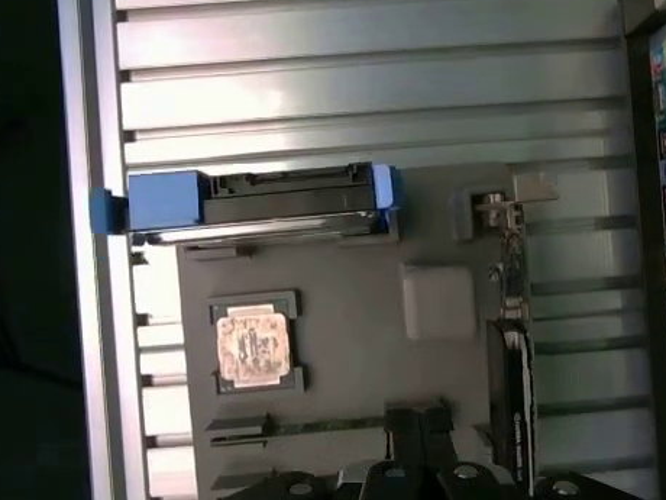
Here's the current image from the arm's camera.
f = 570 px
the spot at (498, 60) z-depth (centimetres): 36.6
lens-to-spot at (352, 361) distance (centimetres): 36.4
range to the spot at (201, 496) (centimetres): 37.3
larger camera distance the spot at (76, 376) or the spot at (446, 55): spot at (76, 376)
